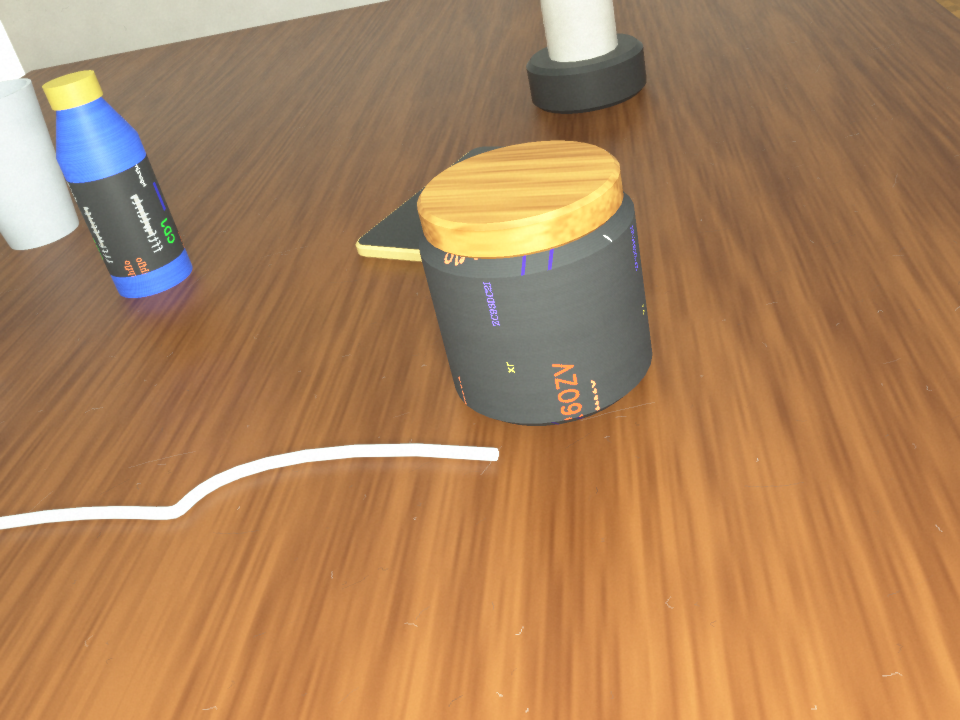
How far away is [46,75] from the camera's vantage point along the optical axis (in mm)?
1282

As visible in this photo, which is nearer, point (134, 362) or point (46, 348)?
point (134, 362)

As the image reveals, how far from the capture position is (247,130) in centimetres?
85.8

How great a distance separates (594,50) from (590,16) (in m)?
0.025

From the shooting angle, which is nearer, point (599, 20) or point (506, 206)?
point (506, 206)

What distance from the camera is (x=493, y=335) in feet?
1.210

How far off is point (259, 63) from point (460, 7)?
0.803ft

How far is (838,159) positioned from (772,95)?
5.08 inches

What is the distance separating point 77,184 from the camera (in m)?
0.554

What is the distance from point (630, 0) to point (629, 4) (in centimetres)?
1.6

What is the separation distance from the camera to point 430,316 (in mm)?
495

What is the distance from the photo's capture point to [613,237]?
14.13 inches

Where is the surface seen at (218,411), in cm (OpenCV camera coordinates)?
(-12.7, 2.5, 45.8)

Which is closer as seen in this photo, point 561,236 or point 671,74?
point 561,236

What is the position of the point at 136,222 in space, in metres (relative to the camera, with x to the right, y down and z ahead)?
(-0.208, -0.083, 0.568)

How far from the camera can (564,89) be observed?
0.704 meters

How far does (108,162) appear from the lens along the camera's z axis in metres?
0.547
